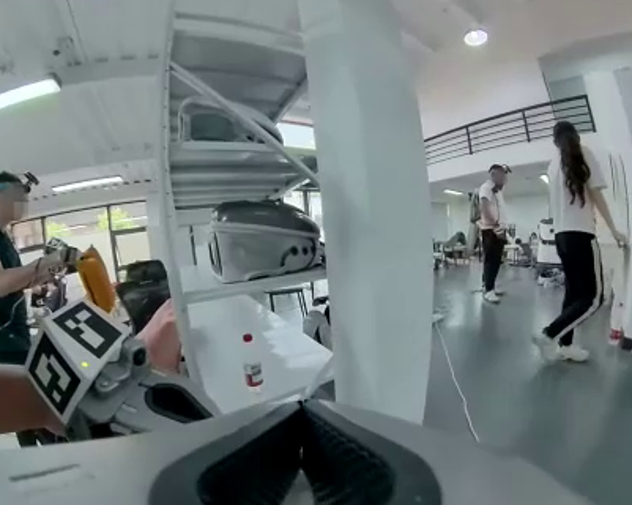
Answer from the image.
Please compute the straight-line distance between the spot at (429, 130) and the white column at (374, 207). Measure in m. Reply in plain English. Answer: Approximately 6.93 m.
